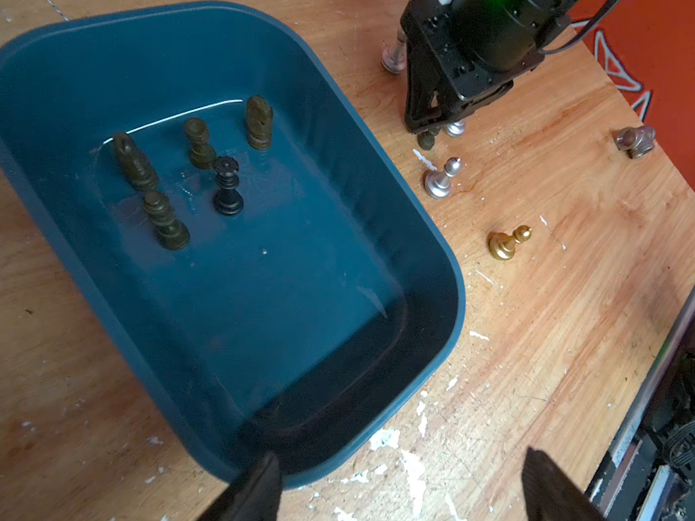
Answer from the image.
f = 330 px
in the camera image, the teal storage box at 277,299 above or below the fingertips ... above
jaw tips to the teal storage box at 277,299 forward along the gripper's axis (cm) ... 13
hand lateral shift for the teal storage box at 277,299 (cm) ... left: 8
